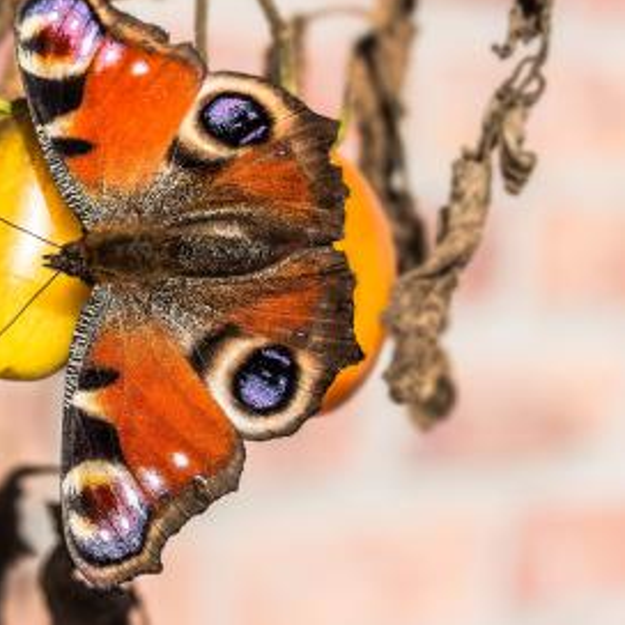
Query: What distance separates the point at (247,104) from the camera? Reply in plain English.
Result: The depth is 20.1 centimeters.
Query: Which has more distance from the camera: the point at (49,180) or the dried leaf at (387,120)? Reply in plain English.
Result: The dried leaf at (387,120) is deeper.
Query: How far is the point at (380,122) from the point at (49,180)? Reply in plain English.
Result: approx 4.8 centimeters
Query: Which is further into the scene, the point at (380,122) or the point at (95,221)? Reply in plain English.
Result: The point at (380,122) is the farther one.
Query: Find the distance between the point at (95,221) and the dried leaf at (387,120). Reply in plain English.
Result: The distance is about 4.8 centimeters.
